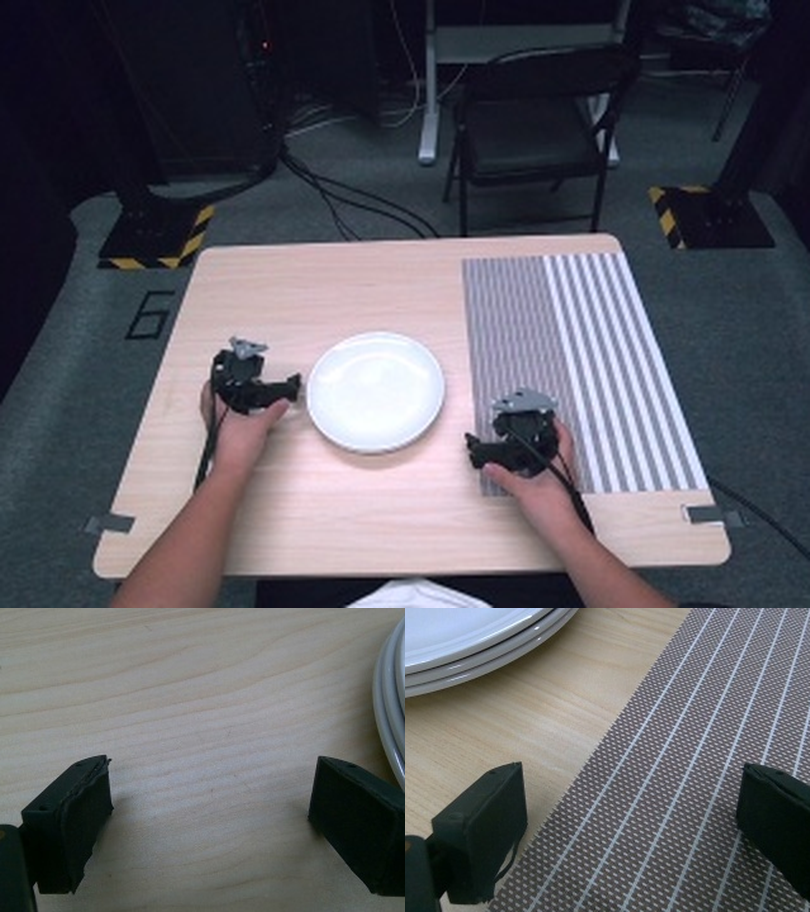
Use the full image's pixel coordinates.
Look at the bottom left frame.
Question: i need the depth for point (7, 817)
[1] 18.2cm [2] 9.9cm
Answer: [2]

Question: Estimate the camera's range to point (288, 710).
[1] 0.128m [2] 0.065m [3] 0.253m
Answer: [1]

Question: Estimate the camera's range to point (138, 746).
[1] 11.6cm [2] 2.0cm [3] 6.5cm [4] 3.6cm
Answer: [1]

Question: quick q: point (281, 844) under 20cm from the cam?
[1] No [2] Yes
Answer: [2]

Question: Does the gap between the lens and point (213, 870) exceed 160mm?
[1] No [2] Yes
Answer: [1]

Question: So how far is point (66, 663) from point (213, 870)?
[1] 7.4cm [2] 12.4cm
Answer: [2]

